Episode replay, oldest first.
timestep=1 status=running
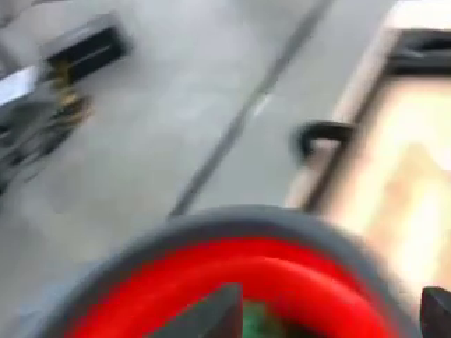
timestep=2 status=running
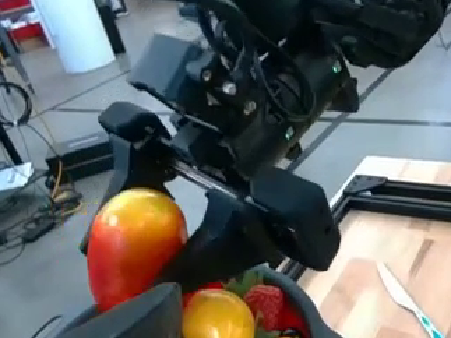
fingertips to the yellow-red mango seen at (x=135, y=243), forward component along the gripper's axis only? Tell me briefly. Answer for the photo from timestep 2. Looks like 12.9 cm.
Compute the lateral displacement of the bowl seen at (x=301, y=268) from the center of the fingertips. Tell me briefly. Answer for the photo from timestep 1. Approximately 0.5 cm left.
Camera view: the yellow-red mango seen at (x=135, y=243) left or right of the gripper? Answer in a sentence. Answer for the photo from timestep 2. The answer is left.
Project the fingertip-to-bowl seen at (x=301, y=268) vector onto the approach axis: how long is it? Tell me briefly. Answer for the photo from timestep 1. Around 10.3 cm forward.
